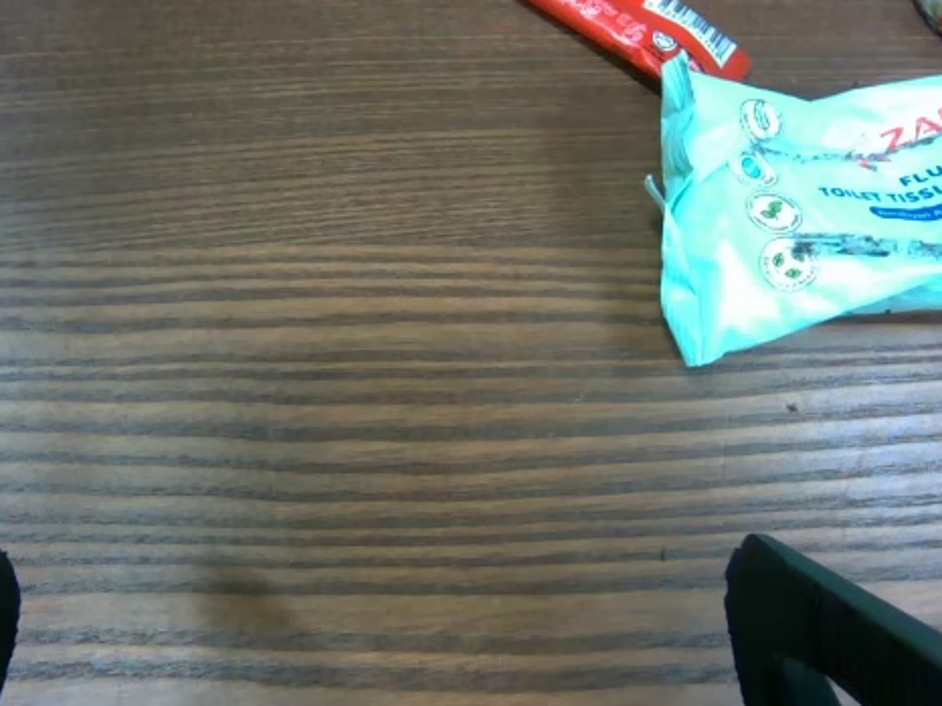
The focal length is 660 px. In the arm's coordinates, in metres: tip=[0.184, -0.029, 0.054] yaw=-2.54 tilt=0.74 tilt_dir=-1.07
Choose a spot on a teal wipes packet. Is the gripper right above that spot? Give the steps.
Teal wipes packet: pixel (852, 197)
Where the gripper would land: (357, 558)
Offset right in the image ≈ 0.129 m
Offset up in the image ≈ 0.092 m
Image right, in the arm's axes = (cos(yaw), sin(yaw)) = (cos(-2.54), sin(-2.54)) = (-0.824, -0.566)
Image up, in the arm's axes = (-sin(yaw), cos(yaw)) = (0.566, -0.824)
Move = offset right × image right + offset up × image up = 0.129 × (-0.824, -0.566) + 0.092 × (0.566, -0.824) = (-0.054, -0.149) m
New position = tip + move = (0.184, -0.029) + (-0.054, -0.149) = (0.130, -0.178) m
Length of the move = √((-0.054)² + (-0.149)²) = 0.158 m
Lined up (within 0.02 m)? 0.158 ≥ 0.02, so no
